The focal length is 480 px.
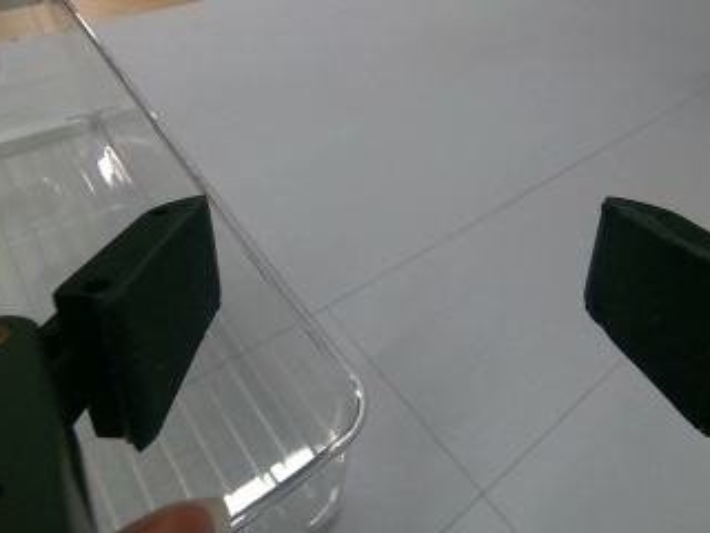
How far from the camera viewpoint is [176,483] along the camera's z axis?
0.498ft

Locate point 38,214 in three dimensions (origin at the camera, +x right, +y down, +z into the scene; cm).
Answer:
(-14.3, -2.4, 22.2)

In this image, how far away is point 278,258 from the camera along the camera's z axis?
216mm

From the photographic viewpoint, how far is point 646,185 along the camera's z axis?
0.892 feet

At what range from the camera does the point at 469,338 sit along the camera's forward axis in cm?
19.6

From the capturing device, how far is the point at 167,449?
15.8cm

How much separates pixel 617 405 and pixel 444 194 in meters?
0.128

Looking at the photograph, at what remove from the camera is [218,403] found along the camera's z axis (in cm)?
17.0

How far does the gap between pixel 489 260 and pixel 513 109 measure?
0.460 feet

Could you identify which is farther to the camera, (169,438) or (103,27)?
(103,27)

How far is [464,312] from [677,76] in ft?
1.007

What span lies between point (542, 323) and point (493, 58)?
237mm

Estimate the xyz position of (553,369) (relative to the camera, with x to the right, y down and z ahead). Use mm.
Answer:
(80, 41, 189)

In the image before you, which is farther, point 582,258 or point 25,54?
point 25,54

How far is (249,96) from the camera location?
0.299 meters

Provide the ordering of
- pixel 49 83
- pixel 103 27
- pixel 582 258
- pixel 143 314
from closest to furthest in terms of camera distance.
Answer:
pixel 143 314 → pixel 582 258 → pixel 49 83 → pixel 103 27

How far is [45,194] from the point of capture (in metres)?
0.231
